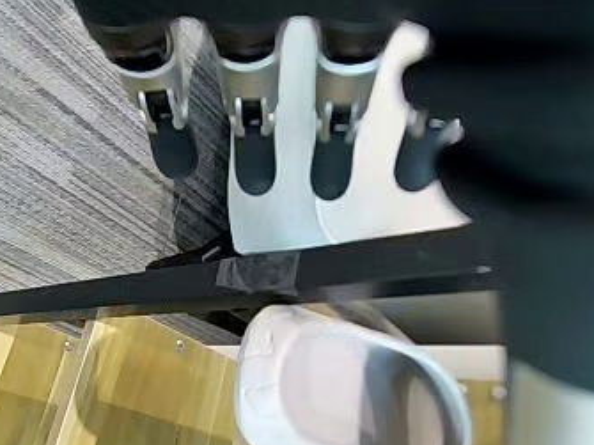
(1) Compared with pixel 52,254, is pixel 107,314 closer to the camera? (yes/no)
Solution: yes
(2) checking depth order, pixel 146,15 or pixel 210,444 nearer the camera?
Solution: Closer: pixel 146,15
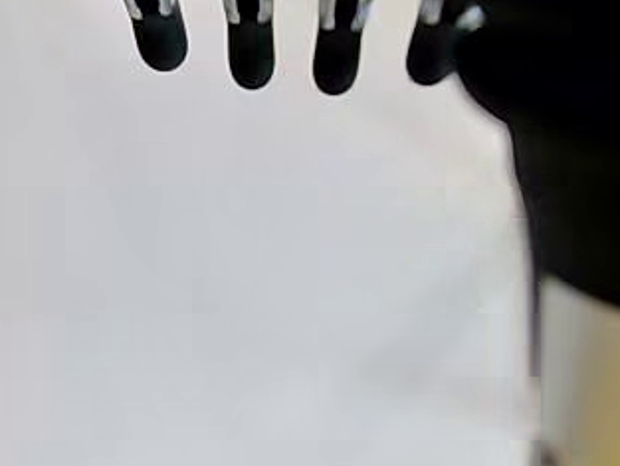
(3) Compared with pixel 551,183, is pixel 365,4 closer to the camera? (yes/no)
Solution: no
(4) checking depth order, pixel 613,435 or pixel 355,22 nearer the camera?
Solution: Closer: pixel 613,435
